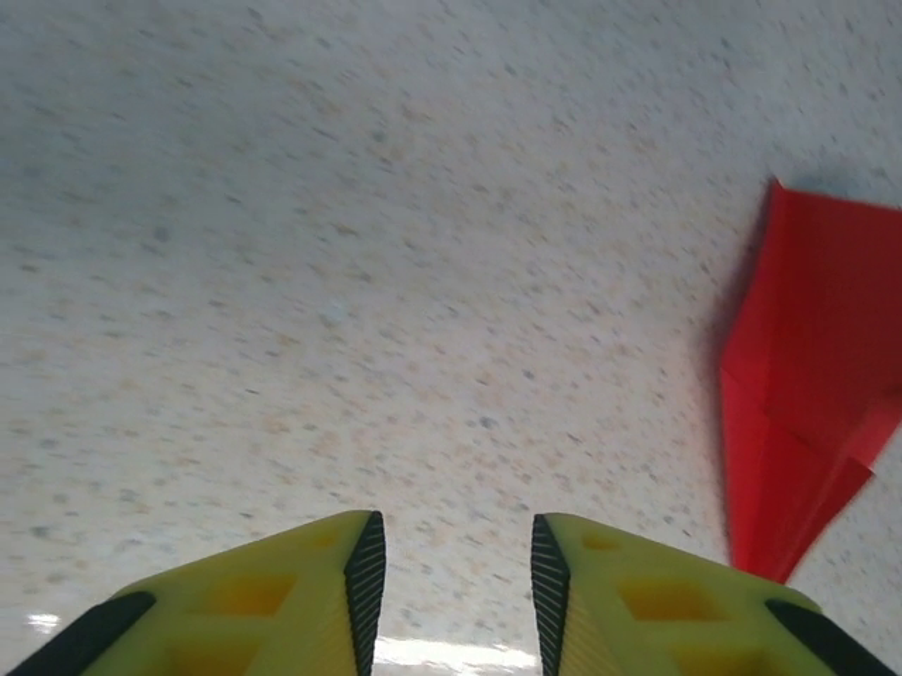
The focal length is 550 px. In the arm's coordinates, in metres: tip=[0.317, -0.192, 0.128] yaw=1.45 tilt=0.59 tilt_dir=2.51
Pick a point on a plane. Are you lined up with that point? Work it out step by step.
Plane: at (811, 409)
Where the gripper would land: (363, 439)
Gap right in the picture ≈ 0.193 m
Gap up in the picture ≈ 0.008 m
Picture right, in the arm's axes = (cos(yaw), sin(yaw)) = (cos(1.45), sin(1.45)) = (0.121, 0.993)
Picture up, in the arm's axes = (-sin(yaw), cos(yaw)) = (-0.993, 0.121)
Move = gap right · picture right + gap up · picture up = 0.193 · (0.121, 0.993) + 0.008 · (-0.993, 0.121) = (0.015, 0.193) m
New position = tip + move = (0.317, -0.192) + (0.015, 0.193) = (0.332, 0.001) m
Distance to move = √(0.015² + 0.193²) = 0.194 m
Lined up (within 0.02 m)? 0.194 ≥ 0.02, so no
